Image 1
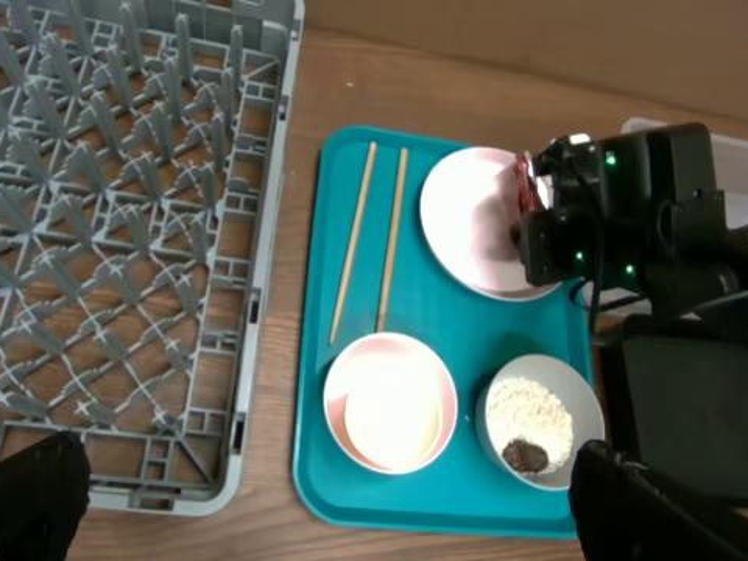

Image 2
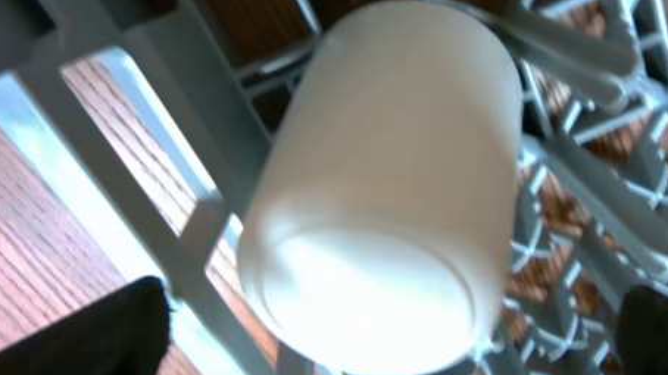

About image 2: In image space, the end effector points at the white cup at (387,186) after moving up.
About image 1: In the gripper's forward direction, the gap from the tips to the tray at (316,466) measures 26.2 centimetres.
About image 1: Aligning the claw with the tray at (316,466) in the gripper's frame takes 1.3 centimetres left and 27.4 centimetres down.
